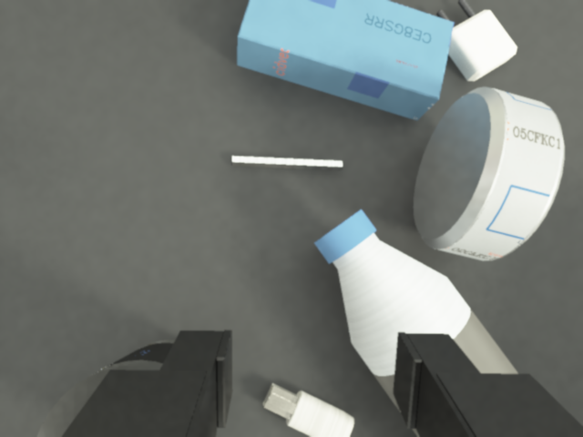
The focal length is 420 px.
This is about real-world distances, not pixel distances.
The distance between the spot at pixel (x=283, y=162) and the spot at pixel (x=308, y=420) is 0.141 m.
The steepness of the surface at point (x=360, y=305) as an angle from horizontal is 59°.
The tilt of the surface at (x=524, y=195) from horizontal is 27°.
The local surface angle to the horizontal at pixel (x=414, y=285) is 29°.
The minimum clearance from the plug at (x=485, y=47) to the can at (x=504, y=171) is 0.044 m.
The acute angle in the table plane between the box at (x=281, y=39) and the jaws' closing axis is 14°.
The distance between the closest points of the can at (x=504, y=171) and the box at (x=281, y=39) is 0.009 m.
